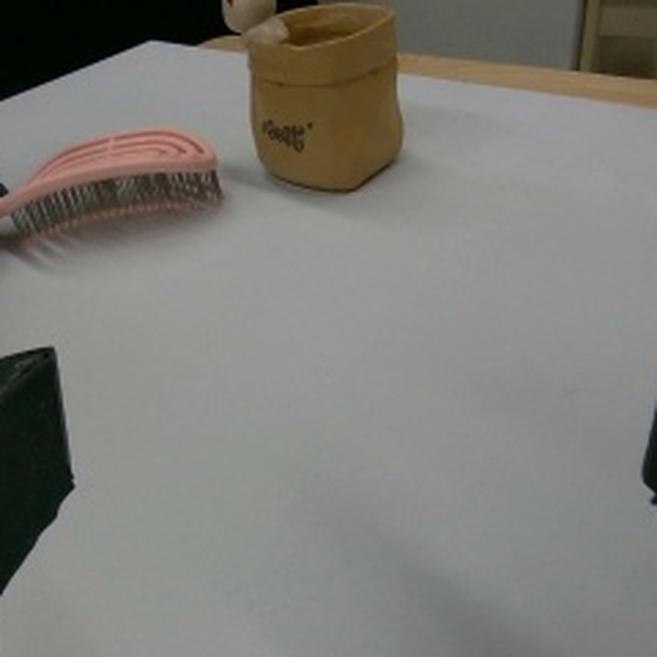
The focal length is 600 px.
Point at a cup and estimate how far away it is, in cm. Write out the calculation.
Location: (327, 102)
Endpoints: (252, 104), (396, 93)
Span in the image = √((396 - 252)² + (104 - 93)²) = 144 px
Real span ≈ 7.5 cm
Depth = focal length · real span / span in the image = 600 · 7.5 / 144 = 31.2 cm
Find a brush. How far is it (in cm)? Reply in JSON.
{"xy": [119, 171], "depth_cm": 31.5}
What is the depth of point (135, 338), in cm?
25.3
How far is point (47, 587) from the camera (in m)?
0.170
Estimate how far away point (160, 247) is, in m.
0.308
